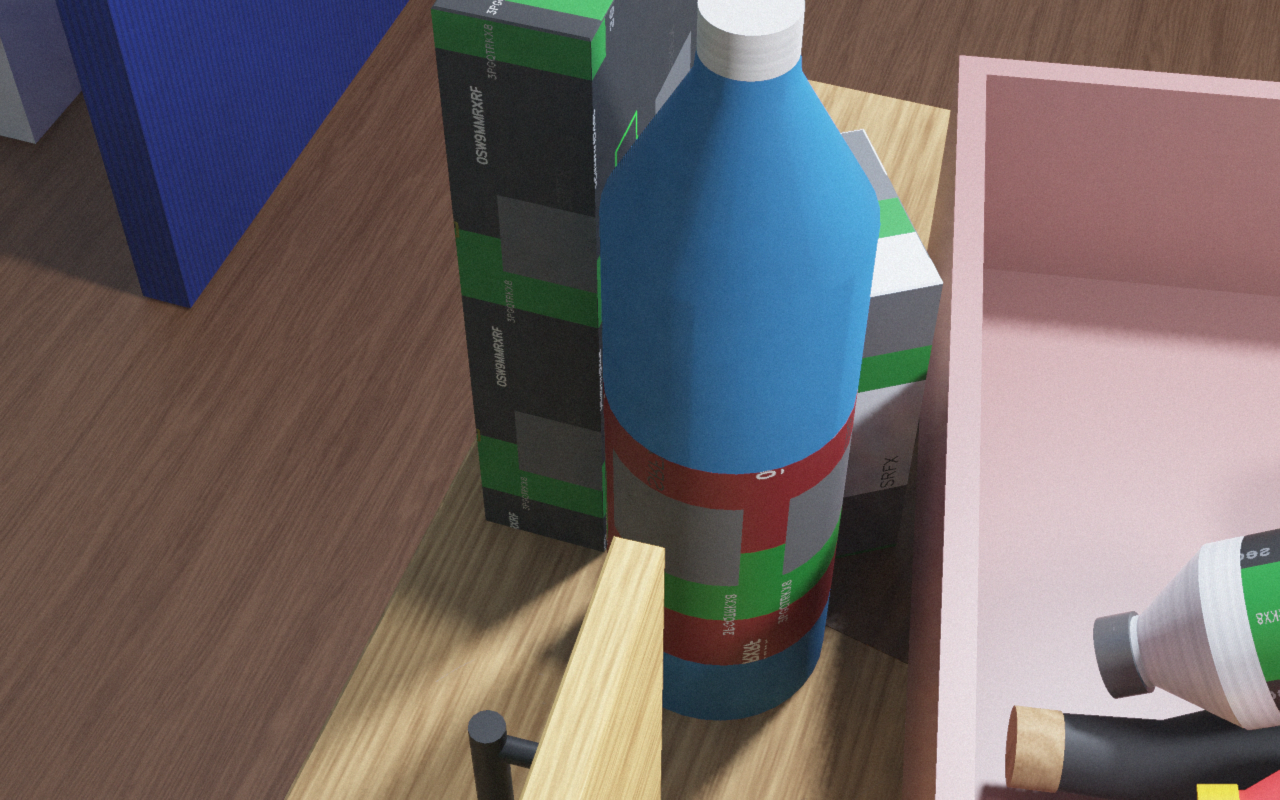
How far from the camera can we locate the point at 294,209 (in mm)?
1968

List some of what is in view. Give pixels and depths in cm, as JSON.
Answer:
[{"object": "bottle", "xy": [736, 357], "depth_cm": 54.8}]

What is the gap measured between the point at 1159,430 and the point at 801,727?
0.743 ft

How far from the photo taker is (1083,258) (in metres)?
0.857

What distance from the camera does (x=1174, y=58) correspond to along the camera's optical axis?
7.027ft

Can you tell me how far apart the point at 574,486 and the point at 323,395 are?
109.5 cm

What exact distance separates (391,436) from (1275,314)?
1058 mm

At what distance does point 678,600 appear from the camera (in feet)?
2.136

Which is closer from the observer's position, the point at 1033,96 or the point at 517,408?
the point at 517,408

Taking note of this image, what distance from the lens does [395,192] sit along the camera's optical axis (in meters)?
1.986

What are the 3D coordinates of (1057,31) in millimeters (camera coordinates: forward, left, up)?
(2176, -507, 448)

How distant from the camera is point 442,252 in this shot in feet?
6.311

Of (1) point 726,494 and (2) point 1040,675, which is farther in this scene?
(2) point 1040,675

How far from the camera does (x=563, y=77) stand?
1.882 feet

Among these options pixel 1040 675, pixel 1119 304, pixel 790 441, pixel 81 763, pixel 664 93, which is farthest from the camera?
pixel 81 763

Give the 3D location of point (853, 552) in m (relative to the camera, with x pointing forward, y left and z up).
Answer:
(0.758, -0.090, -0.065)

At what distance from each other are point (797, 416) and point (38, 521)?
4.180 feet

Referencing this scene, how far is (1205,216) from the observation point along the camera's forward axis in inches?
32.56
